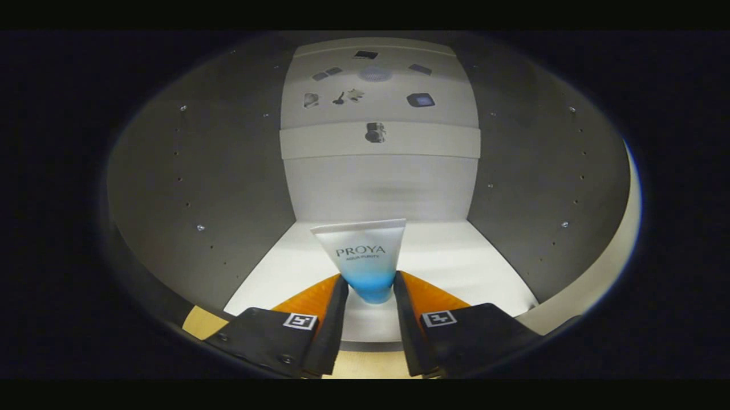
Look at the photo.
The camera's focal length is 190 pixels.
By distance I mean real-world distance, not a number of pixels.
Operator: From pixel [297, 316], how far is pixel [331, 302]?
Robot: About 2.7 centimeters
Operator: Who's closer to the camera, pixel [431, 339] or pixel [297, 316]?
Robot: Pixel [431, 339]
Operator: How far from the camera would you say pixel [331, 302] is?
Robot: About 9.8 centimeters
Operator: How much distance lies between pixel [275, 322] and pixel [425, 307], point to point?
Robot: About 8.1 centimeters
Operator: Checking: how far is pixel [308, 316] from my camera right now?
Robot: About 7.6 centimeters
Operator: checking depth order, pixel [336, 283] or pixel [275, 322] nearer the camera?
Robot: Pixel [275, 322]
